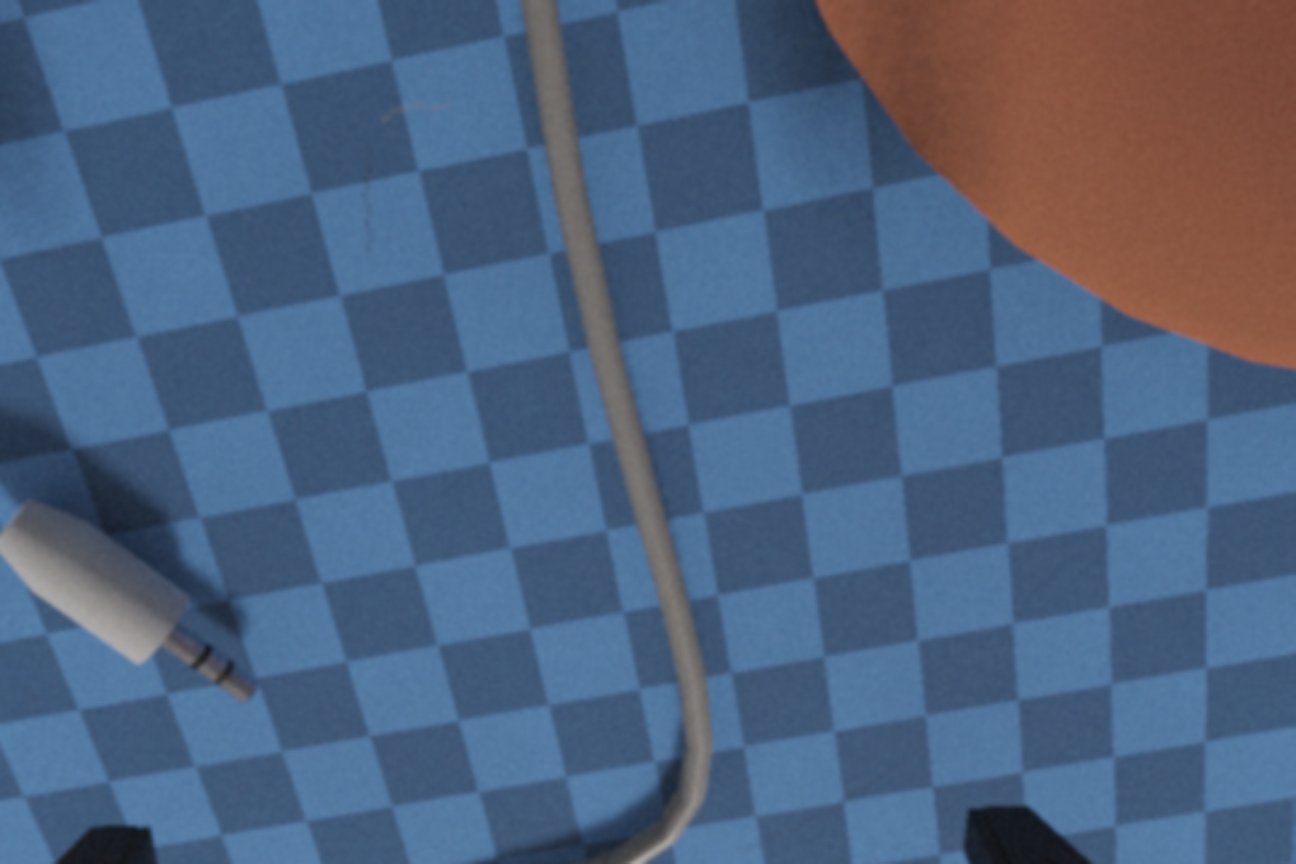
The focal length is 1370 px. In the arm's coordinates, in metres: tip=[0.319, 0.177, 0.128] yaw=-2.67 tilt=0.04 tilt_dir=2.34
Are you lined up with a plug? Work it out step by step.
Plug: pixel (110, 593)
Where the gripper would land: (547, 615)
Error right in the picture ≈ -0.051 m
Error up in the picture ≈ 0.012 m
Picture right, in the arm's axes = (cos(yaw), sin(yaw)) = (cos(-2.67), sin(-2.67)) = (-0.891, -0.454)
Picture up, in the arm's axes = (-sin(yaw), cos(yaw)) = (0.454, -0.891)
Move = error right × picture right + error up × picture up = -0.051 × (-0.891, -0.454) + 0.012 × (0.454, -0.891) = (0.051, 0.012) m
Target = tip + move = (0.319, 0.177) + (0.051, 0.012) = (0.370, 0.189) m
Distance to move = √(0.051² + 0.012²) = 0.052 m
Lined up (within 0.02 m)? 0.052 ≥ 0.02, so no
